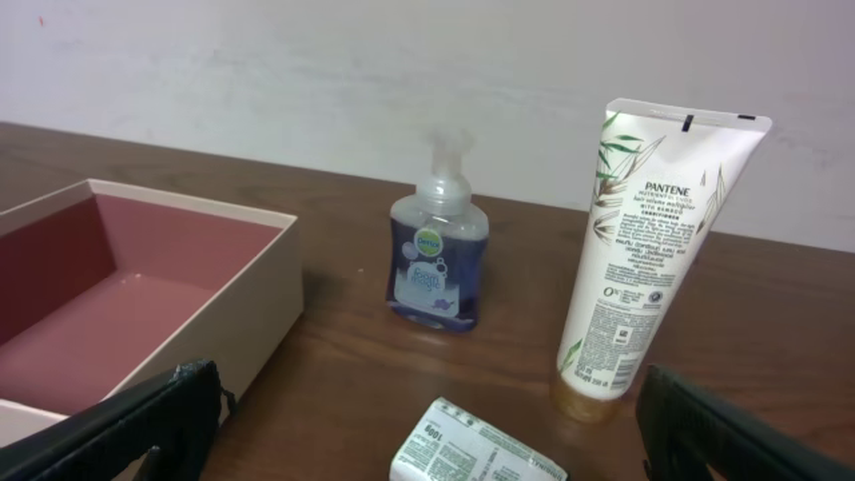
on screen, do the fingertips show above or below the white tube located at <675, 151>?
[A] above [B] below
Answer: [B] below
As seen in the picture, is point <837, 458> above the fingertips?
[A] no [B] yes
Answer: [A] no
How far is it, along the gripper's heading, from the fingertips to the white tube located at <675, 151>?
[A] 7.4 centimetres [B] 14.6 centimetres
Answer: [B] 14.6 centimetres
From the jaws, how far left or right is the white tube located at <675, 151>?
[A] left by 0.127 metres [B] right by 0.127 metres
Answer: [B] right by 0.127 metres
